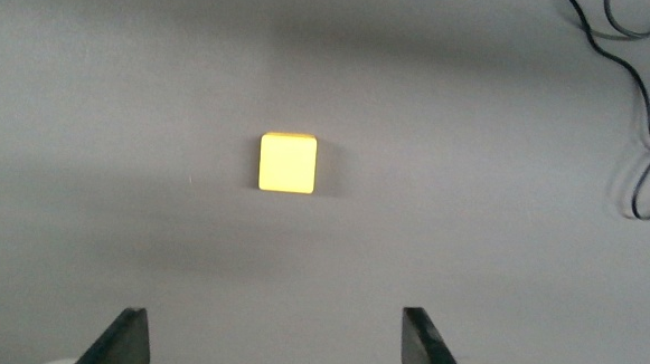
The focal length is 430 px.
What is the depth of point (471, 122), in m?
0.439
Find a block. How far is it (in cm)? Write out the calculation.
Location: (288, 154)
Opposite edges: (285, 191), (290, 133)
Span in pixels = √((290 - 285)² + (191 - 133)²) = 58 px
Physical span ≈ 5.3 cm
Depth = focal length × physical span / span in pixels = 430 × 5.3 / 58 = 39.3 cm
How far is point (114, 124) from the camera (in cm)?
44.2
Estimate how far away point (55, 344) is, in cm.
47.8
